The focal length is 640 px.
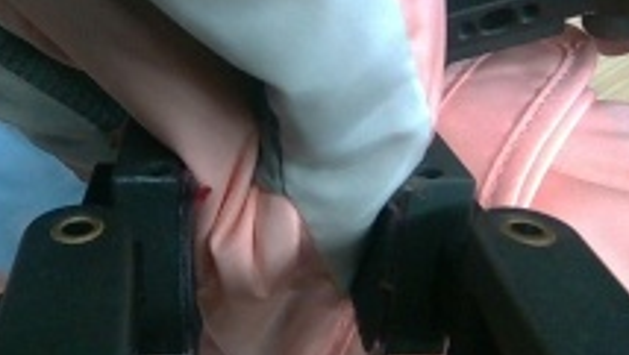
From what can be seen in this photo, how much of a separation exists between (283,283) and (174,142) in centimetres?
2.4

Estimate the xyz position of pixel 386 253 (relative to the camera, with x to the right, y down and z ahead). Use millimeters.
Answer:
(8, 9, 81)

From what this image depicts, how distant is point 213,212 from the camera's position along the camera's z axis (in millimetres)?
83

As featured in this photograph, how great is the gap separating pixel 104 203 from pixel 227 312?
2.3cm

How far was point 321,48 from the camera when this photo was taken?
0.065 meters

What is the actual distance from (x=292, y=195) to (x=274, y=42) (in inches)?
0.93

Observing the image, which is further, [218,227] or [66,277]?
[218,227]

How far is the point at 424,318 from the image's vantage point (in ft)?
0.283

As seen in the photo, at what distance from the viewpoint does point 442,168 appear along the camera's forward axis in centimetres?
8.2

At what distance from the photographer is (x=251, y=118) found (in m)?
0.081

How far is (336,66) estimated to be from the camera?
6.7cm

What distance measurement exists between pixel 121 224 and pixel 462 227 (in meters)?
0.040

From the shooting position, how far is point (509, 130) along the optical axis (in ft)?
0.342

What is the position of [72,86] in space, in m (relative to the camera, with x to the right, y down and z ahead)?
(-0.035, -0.013, 0.086)

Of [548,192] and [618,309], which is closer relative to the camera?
[618,309]

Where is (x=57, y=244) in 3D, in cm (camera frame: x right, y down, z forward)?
(-2.8, 0.8, 6.8)

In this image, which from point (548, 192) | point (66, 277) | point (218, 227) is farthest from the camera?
point (548, 192)

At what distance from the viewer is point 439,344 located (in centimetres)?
8.8

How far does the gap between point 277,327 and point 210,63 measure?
0.125ft

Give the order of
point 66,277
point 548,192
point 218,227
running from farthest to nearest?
1. point 548,192
2. point 218,227
3. point 66,277

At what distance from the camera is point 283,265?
8.5 centimetres

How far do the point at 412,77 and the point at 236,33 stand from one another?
0.076 feet
